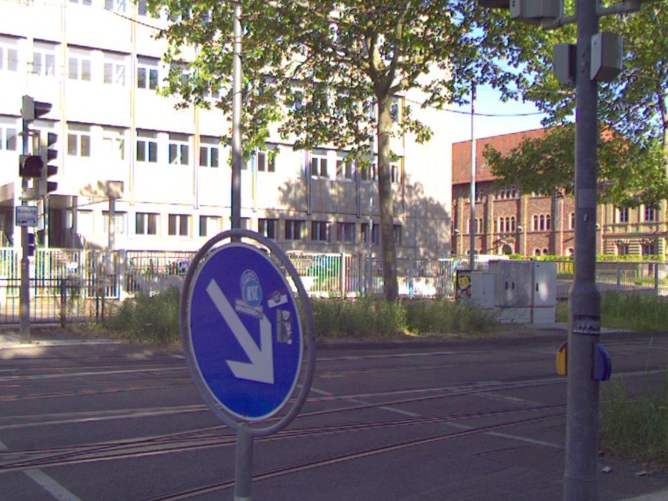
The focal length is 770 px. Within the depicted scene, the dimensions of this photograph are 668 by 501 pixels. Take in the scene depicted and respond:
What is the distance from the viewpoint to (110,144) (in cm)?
4833

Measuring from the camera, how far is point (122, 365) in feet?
35.8

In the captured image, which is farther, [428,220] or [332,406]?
[428,220]

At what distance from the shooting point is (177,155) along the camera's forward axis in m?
51.2

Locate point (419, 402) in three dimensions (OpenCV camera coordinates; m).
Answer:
(0.92, 1.64, 8.87)

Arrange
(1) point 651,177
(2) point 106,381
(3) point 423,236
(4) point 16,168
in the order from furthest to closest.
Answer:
(3) point 423,236, (4) point 16,168, (1) point 651,177, (2) point 106,381

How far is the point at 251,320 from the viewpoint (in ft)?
8.17

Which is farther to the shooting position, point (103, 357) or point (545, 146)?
point (545, 146)

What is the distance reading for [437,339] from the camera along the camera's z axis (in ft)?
51.0

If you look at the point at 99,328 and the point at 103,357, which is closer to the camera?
the point at 103,357

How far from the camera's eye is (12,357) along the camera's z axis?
11116 millimetres

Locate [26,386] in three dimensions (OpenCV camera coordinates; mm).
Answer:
(-3709, 1584, 8884)

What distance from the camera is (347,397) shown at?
9075mm

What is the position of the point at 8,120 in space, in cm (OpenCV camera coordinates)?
(-2146, -828, 4844)

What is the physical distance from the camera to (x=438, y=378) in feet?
35.5

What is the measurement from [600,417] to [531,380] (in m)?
4.19

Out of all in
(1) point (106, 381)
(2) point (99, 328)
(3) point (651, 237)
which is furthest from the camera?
(3) point (651, 237)

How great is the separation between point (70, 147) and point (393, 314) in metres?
35.7

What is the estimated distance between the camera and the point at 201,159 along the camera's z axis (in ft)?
171

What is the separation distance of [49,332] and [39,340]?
83 centimetres

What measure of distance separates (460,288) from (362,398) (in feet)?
39.6

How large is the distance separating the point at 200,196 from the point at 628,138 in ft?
105

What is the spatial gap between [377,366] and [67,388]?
4.90 metres
